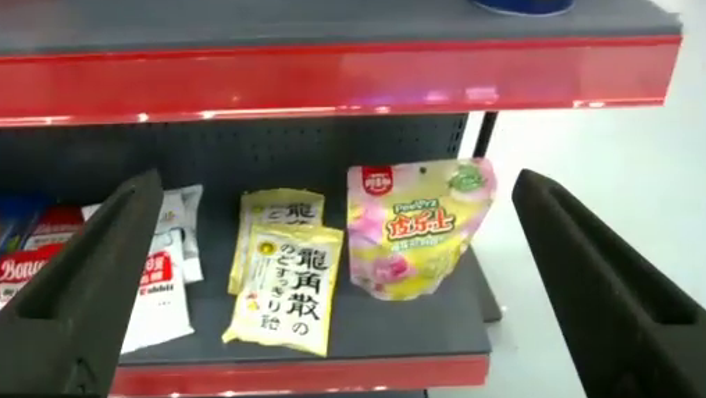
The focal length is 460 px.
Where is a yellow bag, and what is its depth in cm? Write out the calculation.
Pixel: (284, 299)
Endpoints: (243, 280), (333, 293)
Apparent size = √((333 − 243)² + (293 − 280)²) = 91 px
Real size ≈ 12.2 cm
Depth = focal length × real size ÷ apparent size = 460 × 12.2 ÷ 91 = 61.7 cm
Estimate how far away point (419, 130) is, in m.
0.70
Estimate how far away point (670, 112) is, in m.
1.73
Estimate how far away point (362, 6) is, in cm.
28.8
